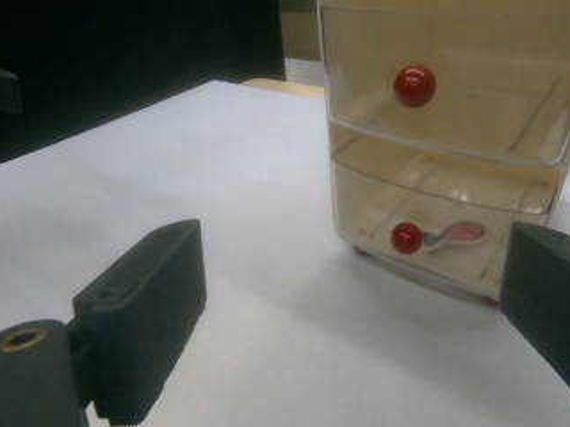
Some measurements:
Query: Work out how far the surface at (x=528, y=41) is from the camera's viewpoint. Give it in inches.
Result: About 5.2 inches.
Query: Point to the bottom knob, then give the depth in inches.
Result: (x=405, y=237), 7.7 inches
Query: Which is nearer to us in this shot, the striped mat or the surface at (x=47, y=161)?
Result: Not in frame.
Query: is the camera less than 9 inches away from the surface at (x=264, y=157)
Result: No.
